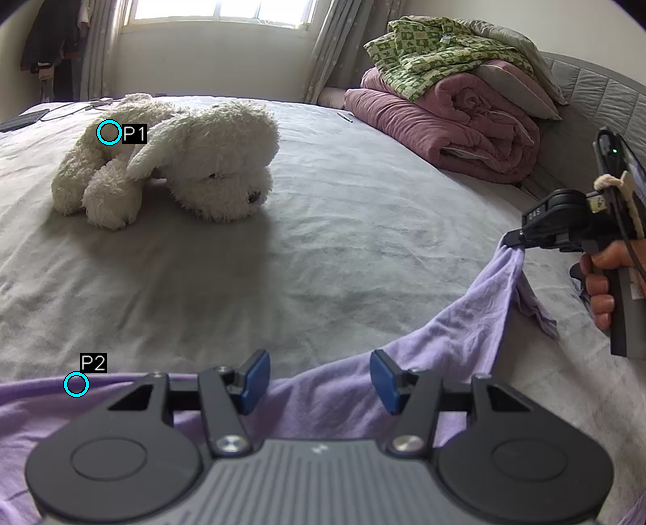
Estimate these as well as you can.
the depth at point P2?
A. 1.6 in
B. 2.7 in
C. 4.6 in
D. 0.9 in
C. 4.6 in

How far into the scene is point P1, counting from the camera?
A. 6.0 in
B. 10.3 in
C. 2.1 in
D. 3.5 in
B. 10.3 in

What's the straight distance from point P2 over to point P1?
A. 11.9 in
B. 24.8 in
A. 11.9 in

